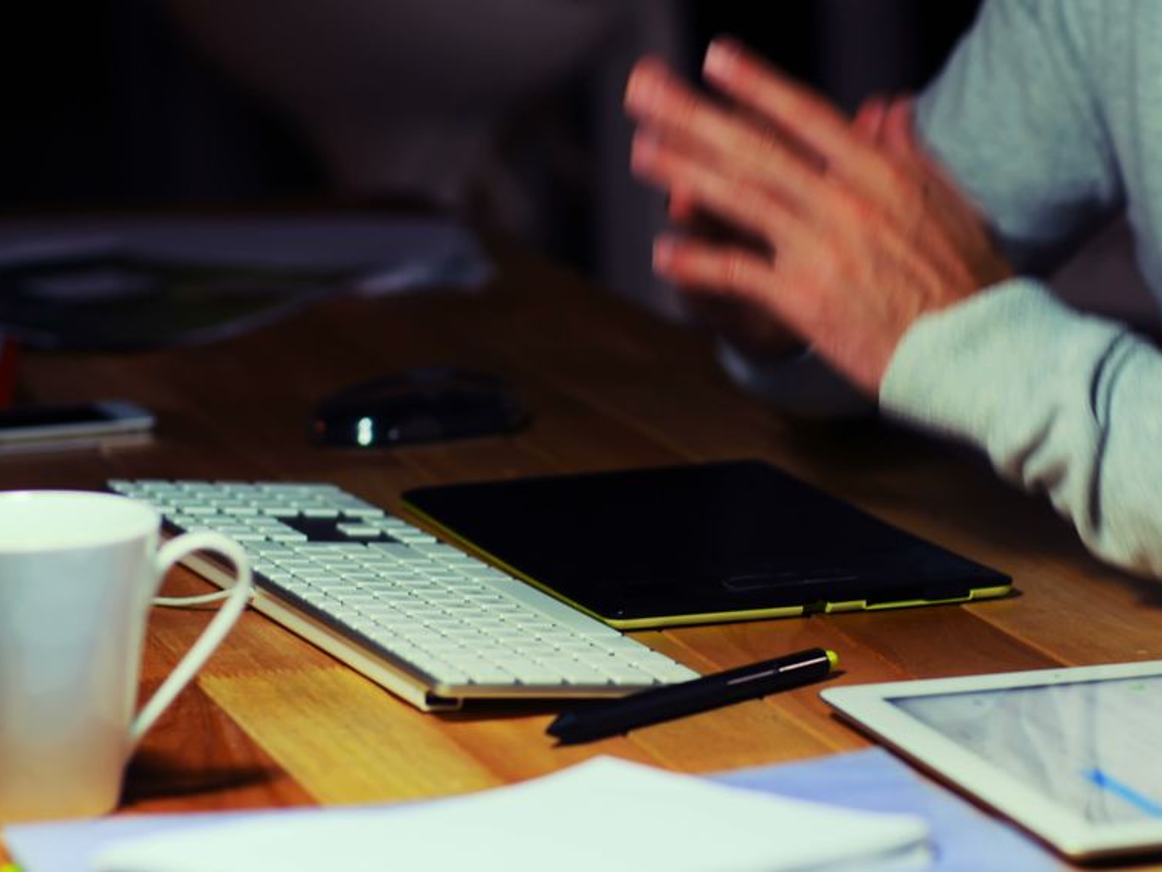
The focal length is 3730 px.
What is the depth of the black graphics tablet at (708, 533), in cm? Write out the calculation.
Edge pixels: (404, 495), (1013, 587)
Actual size parallel to the image plane ≈ 30.1 cm
Apparent size = √((1013 − 404)² + (587 − 495)²) = 616 px
Depth = focal length × actual size ÷ apparent size = 3730 × 30.1 ÷ 616 = 182.3 cm
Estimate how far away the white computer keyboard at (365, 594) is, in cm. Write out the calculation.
Edge pixels: (108, 483), (693, 675)
Actual size parallel to the image plane ≈ 28.0 cm
Apparent size = √((693 − 108)² + (675 − 483)²) = 616 px
Depth = focal length × actual size ÷ apparent size = 3730 × 28.0 ÷ 616 = 169.5 cm
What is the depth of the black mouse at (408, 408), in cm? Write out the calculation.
Edge pixels: (312, 419), (517, 398)
Actual size parallel to the image plane ≈ 11.8 cm
Apparent size = √((517 − 312)² + (419 − 398)²) = 206 px
Depth = focal length × actual size ÷ apparent size = 3730 × 11.8 ÷ 206 = 213.7 cm
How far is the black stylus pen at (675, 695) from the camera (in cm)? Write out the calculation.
Edge pixels: (547, 733), (838, 662)
Actual size parallel to the image plane ≈ 12.8 cm
Apparent size = √((838 − 547)² + (733 − 662)²) = 300 px
Depth = focal length × actual size ÷ apparent size = 3730 × 12.8 ÷ 300 = 159.1 cm
